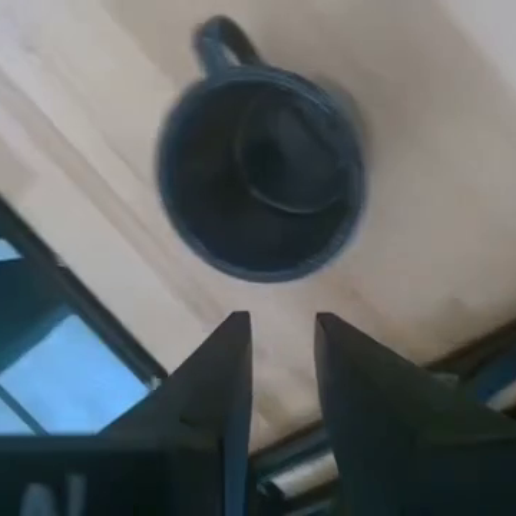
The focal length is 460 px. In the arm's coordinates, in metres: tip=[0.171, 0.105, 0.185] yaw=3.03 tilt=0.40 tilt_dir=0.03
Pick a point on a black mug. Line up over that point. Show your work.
Black mug: at (263, 175)
Spot straight below the gripper: (397, 168)
Gap right in the picture ≈ -0.084 m
Gap up in the picture ≈ -0.012 m
Picture right, in the arm's axes = (cos(yaw), sin(yaw)) = (cos(3.03), sin(3.03)) = (-0.994, 0.111)
Picture up, in the arm's axes = (-sin(yaw), cos(yaw)) = (-0.111, -0.994)
Move = gap right × picture right + gap up × picture up = -0.084 × (-0.994, 0.111) + (-0.012) × (-0.111, -0.994) = (0.085, 0.003) m
Target = tip + move = (0.171, 0.105) + (0.085, 0.003) = (0.256, 0.108) m
Distance to move = √(0.085² + 0.003²) = 0.085 m
Lined up before moving (within 0.02 m)? 0.085 ≥ 0.02, so no
